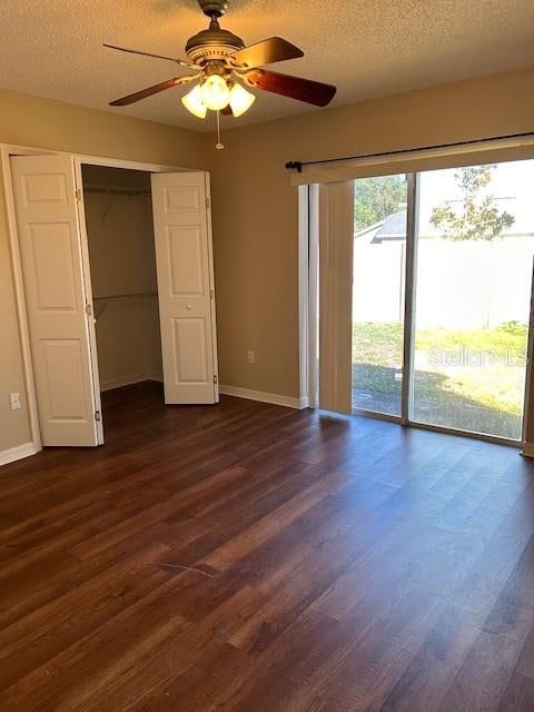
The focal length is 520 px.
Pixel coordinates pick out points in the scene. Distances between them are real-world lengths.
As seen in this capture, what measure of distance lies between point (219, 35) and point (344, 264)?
2.49 metres

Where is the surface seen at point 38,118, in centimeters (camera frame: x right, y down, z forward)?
(-170, -176, 383)

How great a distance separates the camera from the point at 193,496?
3223 mm

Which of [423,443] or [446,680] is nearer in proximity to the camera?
[446,680]

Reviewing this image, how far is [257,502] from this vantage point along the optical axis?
3.13 meters

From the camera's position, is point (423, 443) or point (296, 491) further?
point (423, 443)

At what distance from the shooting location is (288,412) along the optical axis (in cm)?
485

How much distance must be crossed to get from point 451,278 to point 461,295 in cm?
15

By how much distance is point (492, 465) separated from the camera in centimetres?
355

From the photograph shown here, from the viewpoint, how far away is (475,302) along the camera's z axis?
389cm

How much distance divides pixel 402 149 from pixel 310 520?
2833 mm

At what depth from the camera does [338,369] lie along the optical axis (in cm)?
467

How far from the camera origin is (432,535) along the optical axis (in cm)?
272

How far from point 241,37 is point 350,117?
5.18 feet

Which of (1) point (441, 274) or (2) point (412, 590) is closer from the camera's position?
(2) point (412, 590)

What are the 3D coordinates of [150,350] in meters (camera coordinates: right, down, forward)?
(-1.40, -0.06, 6.21)

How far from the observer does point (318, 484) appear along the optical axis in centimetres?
333

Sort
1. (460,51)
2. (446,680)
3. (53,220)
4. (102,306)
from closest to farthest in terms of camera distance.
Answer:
(446,680) < (460,51) < (53,220) < (102,306)

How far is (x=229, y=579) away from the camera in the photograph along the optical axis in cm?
241

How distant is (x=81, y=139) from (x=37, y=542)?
10.1 ft

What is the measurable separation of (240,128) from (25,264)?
240 centimetres

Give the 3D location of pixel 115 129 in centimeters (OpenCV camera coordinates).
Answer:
(-129, -192, 437)

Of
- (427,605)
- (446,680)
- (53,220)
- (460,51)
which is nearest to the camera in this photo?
(446,680)
